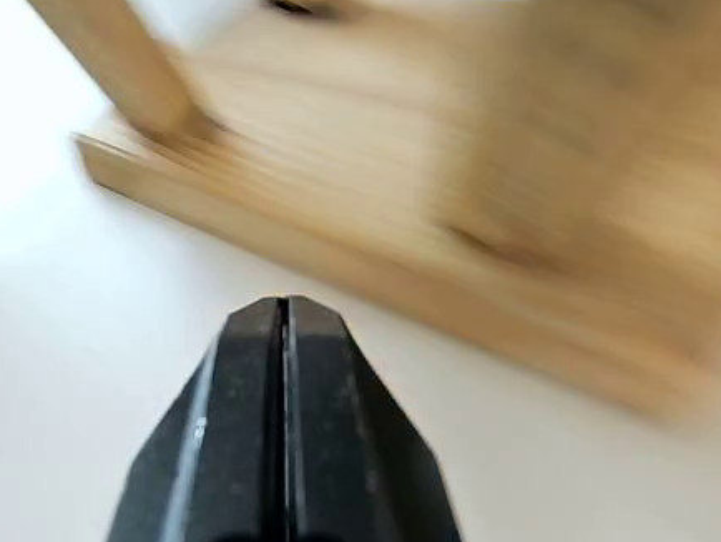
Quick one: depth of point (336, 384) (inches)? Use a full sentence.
Looking through the camera, point (336, 384) is about 2.7 inches away.
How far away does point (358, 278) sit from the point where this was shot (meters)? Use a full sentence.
From the lens, point (358, 278) is about 0.151 meters away.
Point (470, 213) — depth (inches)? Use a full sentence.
The estimated depth of point (470, 213) from the camera is 5.2 inches.
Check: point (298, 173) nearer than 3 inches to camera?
no
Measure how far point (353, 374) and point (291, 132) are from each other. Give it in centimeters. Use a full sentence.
The straight-line distance between point (353, 374) and point (291, 132) is 13.0 centimeters.
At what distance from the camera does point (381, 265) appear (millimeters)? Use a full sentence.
Seen from the camera, point (381, 265) lies at a depth of 143 millimeters.
